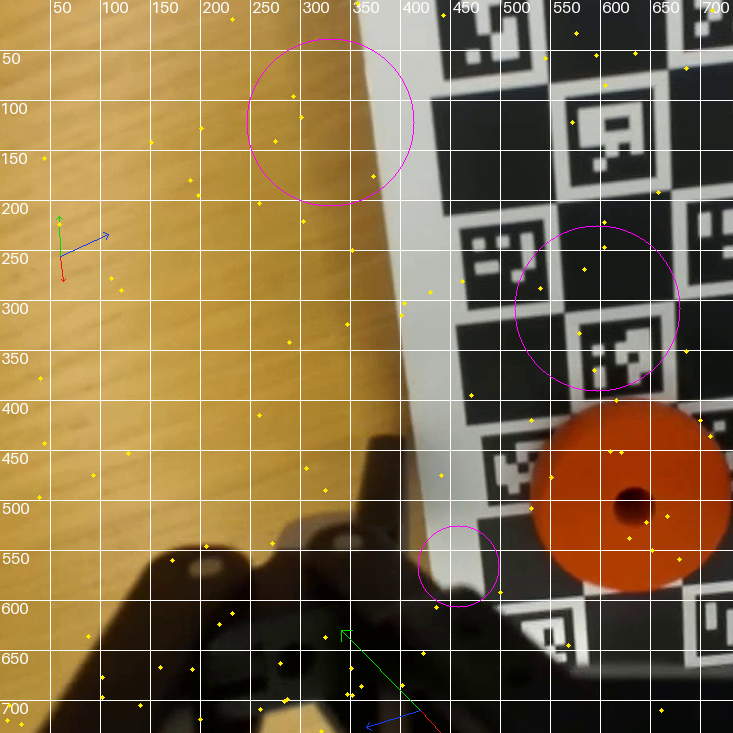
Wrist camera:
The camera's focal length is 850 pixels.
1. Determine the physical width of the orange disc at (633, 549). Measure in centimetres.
3.6
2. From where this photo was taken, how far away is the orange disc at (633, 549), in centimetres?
15.9
